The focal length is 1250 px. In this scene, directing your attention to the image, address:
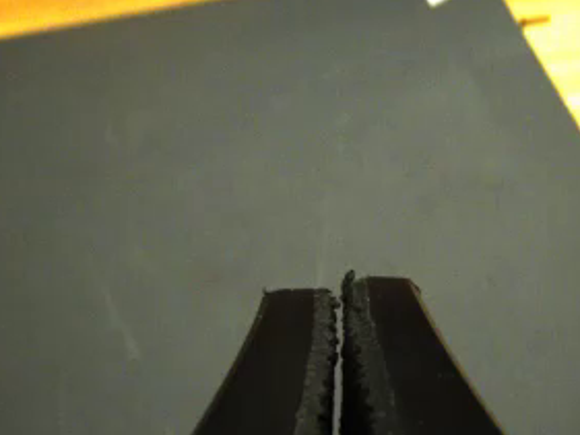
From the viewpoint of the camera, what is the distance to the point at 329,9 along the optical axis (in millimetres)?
482

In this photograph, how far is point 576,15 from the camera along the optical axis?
0.46 meters

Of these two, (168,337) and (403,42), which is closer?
(168,337)

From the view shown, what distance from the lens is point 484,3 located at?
47.0cm

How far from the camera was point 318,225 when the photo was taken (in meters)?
0.39

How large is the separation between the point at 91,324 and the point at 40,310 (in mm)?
19

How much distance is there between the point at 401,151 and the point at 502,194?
40mm

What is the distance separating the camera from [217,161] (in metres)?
0.42

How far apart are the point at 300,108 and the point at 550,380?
5.90 inches

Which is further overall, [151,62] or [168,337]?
[151,62]

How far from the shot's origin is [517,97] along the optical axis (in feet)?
1.38

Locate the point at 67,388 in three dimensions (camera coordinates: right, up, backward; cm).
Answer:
(-6.2, -4.8, -35.3)

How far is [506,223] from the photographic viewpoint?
37.4cm

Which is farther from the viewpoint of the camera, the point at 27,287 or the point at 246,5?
the point at 246,5

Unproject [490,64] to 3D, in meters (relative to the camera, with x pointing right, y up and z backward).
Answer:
(0.070, 0.054, -0.437)

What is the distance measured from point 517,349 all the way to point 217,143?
13.9 cm

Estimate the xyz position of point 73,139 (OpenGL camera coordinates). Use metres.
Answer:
(-0.076, 0.028, -0.443)

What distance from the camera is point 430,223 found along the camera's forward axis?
380mm

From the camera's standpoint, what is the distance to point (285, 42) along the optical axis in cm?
46.9

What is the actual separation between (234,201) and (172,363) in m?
0.07

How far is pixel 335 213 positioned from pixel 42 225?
0.10m
